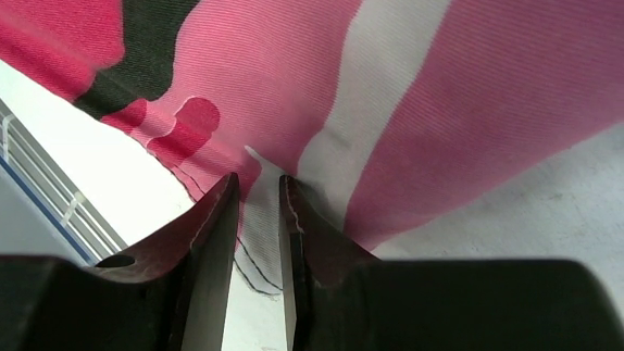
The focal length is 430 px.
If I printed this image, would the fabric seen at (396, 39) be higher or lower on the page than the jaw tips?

The fabric seen at (396, 39) is higher in the image.

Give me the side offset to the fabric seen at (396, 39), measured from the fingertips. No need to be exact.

Roughly 3 centimetres to the right for the fabric seen at (396, 39).

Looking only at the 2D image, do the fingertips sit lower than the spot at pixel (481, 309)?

No.

